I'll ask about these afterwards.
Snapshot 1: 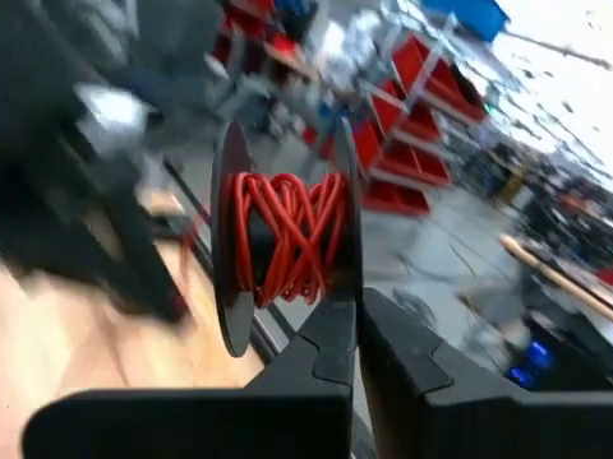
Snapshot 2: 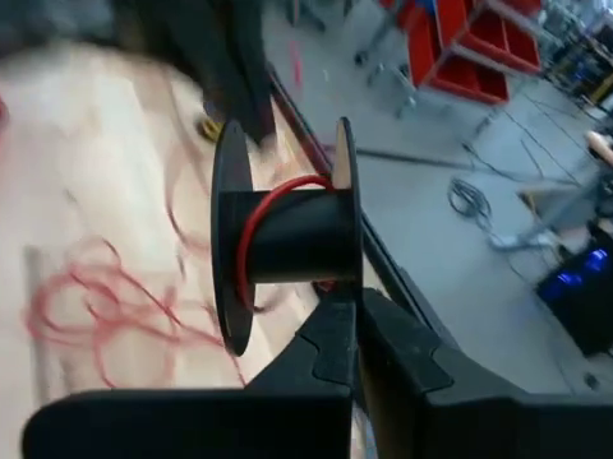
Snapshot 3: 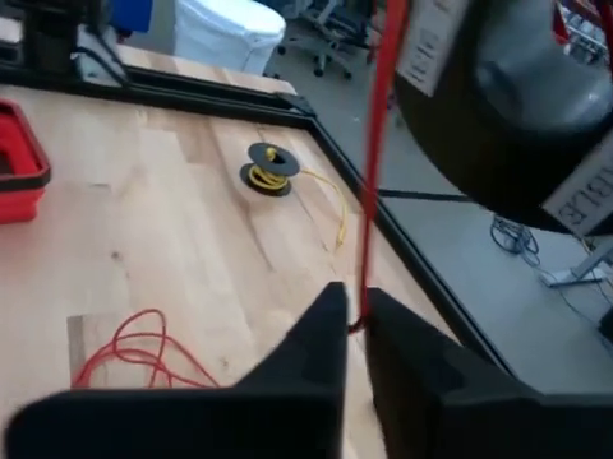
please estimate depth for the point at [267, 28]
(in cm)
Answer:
161.5
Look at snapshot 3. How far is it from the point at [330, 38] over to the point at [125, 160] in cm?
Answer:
339.2
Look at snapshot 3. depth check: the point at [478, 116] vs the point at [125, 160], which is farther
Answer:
point at [125, 160]
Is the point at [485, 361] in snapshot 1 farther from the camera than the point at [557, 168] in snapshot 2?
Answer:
No.
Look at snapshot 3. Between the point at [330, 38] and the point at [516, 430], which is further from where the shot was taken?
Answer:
point at [330, 38]
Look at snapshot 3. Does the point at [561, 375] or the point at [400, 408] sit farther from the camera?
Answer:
point at [561, 375]
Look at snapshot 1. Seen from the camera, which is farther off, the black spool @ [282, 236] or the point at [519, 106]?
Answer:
point at [519, 106]
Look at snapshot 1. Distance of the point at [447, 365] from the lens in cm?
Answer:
6.4
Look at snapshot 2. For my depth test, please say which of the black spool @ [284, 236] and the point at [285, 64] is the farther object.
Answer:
point at [285, 64]
